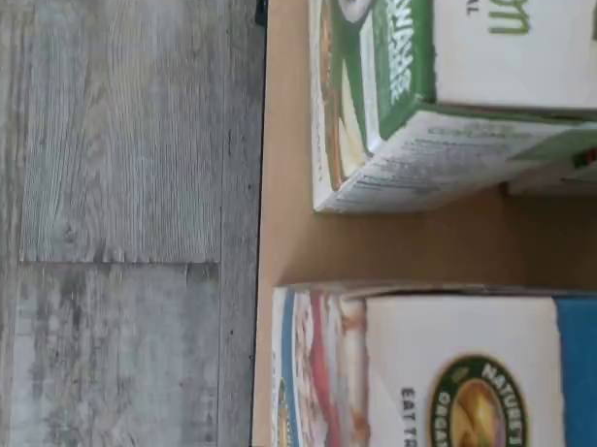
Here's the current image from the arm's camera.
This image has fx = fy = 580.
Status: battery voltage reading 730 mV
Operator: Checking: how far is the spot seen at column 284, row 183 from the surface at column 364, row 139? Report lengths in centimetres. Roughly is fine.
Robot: 15 cm.
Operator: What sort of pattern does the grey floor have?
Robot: Wood grain
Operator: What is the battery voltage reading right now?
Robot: The battery voltage reads 730 mV.
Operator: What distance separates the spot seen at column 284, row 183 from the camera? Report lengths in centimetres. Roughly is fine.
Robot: 33 cm.
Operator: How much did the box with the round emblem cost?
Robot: The photo doesn't show its price, so I can't tell.
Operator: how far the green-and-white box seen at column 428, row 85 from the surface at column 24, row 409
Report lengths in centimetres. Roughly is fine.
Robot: 36 cm.
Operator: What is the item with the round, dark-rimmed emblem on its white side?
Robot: A printed cardboard box
